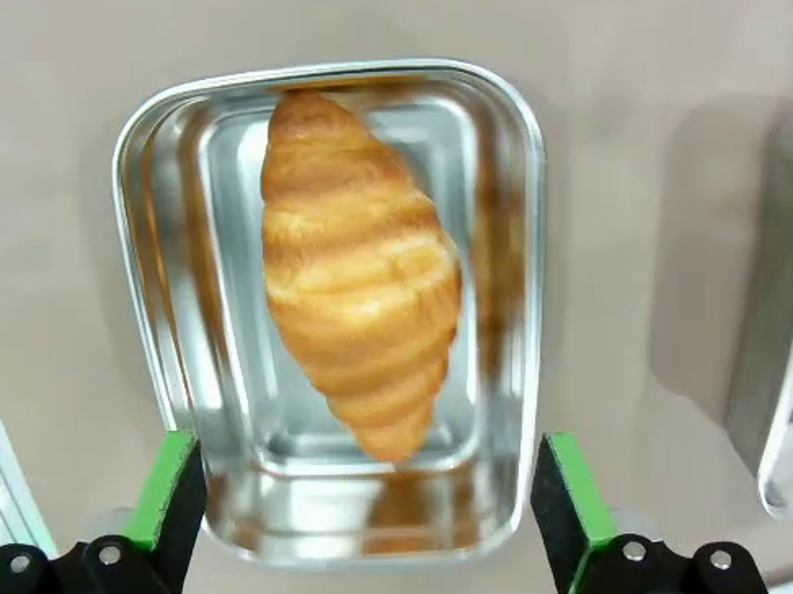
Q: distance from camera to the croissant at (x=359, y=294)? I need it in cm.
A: 18.6 cm
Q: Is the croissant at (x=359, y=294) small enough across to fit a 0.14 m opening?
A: yes
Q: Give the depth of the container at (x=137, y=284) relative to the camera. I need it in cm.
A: 17.7 cm
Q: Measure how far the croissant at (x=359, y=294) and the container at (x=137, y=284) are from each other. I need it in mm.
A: 71 mm
